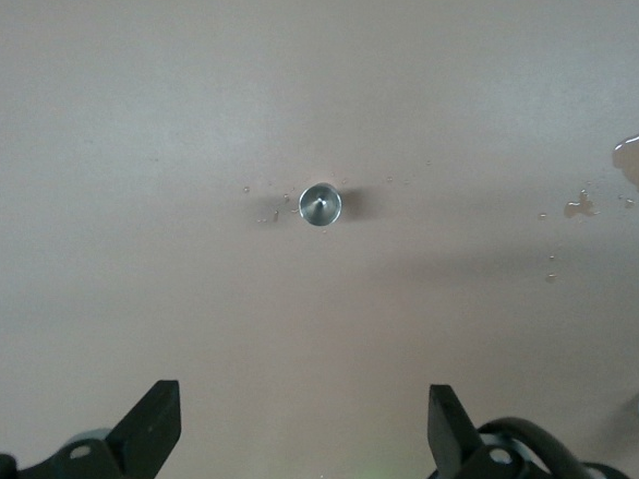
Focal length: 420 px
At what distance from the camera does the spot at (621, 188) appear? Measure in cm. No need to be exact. about 58 cm
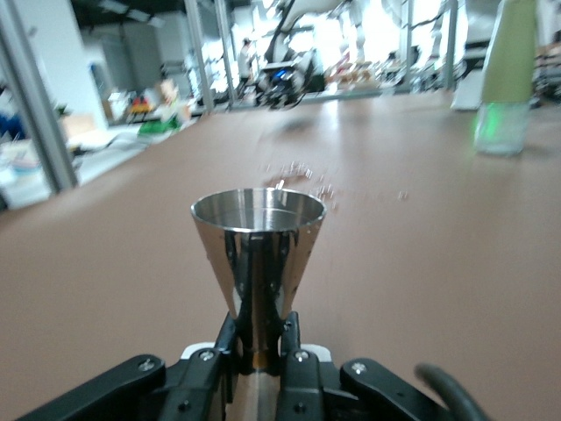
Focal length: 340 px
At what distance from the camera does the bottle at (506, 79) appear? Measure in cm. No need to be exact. about 52 cm
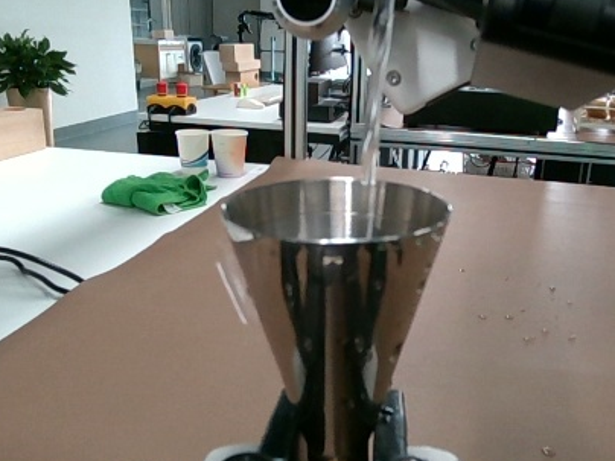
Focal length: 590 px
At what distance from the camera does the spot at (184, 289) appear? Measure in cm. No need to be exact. about 67 cm
